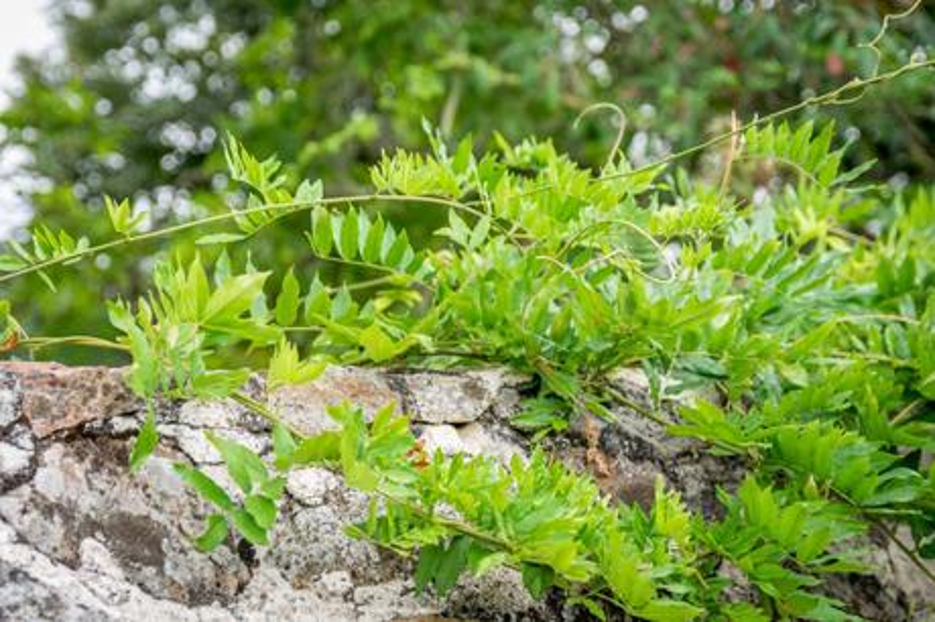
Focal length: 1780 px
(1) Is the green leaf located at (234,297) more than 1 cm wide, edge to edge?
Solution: yes
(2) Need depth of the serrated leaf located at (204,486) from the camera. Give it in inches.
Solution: approx. 58.3 in
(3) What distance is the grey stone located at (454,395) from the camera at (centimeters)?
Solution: approx. 178.3 cm
